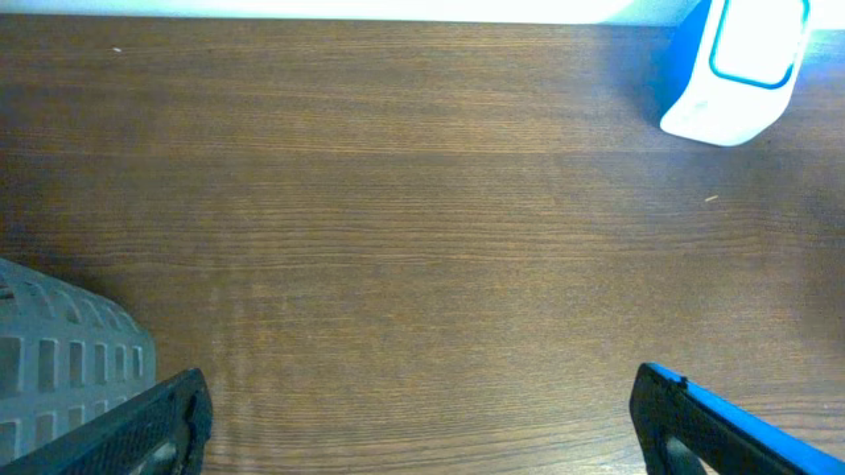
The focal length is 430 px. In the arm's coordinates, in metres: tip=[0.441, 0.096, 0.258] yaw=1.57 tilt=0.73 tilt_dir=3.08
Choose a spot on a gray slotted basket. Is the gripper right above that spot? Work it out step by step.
Gray slotted basket: at (77, 350)
Where the gripper would land: (403, 368)
Gap right in the picture ≈ -0.179 m
Gap up in the picture ≈ 0.009 m
Picture right, in the arm's axes = (cos(yaw), sin(yaw)) = (cos(1.57), sin(1.57)) = (0.001, 1.000)
Picture up, in the arm's axes = (-sin(yaw), cos(yaw)) = (-1.000, 0.001)
Move = gap right × picture right + gap up × picture up = -0.179 × (0.001, 1.000) + 0.009 × (-1.000, 0.001) = (-0.009, -0.179) m
New position = tip + move = (0.441, 0.096) + (-0.009, -0.179) = (0.432, -0.083) m
Length of the move = √((-0.009)² + (-0.179)²) = 0.179 m
Lined up (within 0.02 m)? 0.179 ≥ 0.02, so no
